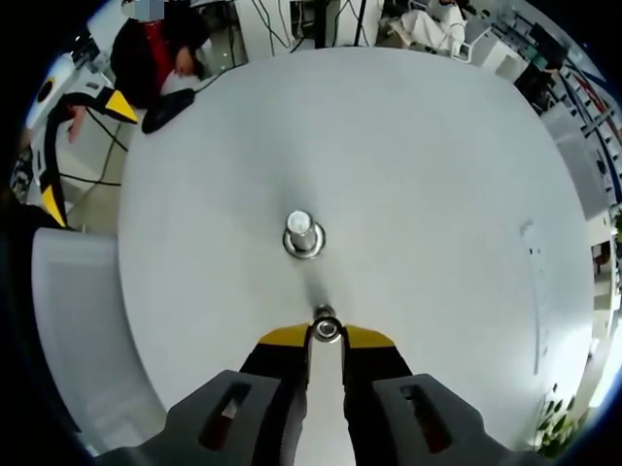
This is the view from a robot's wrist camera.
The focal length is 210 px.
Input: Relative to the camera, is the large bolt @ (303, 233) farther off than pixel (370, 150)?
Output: No
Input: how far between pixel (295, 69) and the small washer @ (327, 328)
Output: 35.6 centimetres
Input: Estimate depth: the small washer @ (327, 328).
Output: 12.3 centimetres
